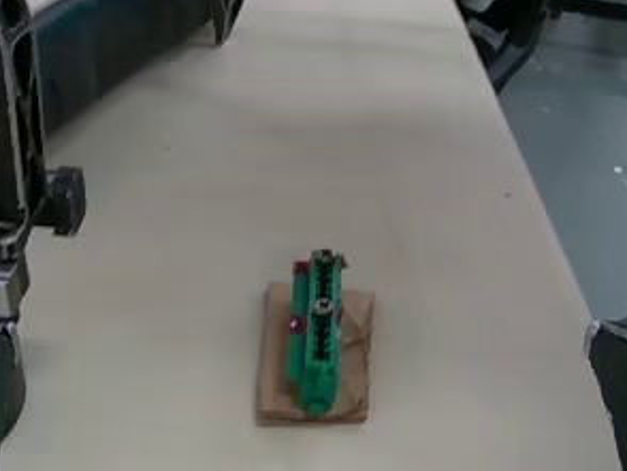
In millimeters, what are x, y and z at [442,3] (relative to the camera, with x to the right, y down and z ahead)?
(60, -110, 416)

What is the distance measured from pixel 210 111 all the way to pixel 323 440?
0.159 m

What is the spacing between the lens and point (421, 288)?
0.249 m

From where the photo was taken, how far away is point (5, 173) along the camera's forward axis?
0.151 metres

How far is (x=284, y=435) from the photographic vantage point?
0.665 feet

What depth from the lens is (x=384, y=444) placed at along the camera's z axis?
202 mm

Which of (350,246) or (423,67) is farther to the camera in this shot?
(423,67)

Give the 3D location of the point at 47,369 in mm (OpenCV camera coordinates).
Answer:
(-69, 35, 214)

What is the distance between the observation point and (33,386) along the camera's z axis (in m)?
0.209

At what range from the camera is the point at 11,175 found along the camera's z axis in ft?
0.498

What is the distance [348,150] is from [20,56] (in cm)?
17.0

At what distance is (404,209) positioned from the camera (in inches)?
11.04

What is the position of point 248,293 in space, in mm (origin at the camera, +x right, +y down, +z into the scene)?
(-19, 17, 243)

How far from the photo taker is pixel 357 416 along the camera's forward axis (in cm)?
20.6

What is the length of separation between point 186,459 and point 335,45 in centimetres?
22.7

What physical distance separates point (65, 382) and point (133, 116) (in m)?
0.134

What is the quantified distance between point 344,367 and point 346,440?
20 mm

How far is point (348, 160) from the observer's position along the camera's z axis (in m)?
0.301

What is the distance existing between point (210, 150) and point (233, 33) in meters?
0.095
